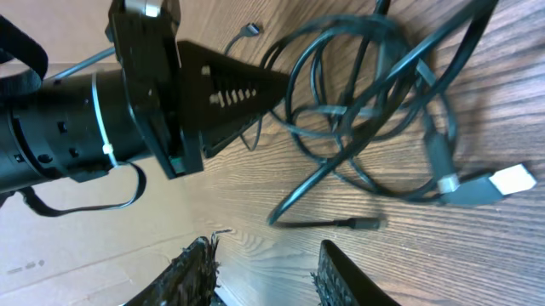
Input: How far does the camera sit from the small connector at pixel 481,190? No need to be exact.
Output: 15 cm
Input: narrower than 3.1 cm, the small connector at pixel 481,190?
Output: yes
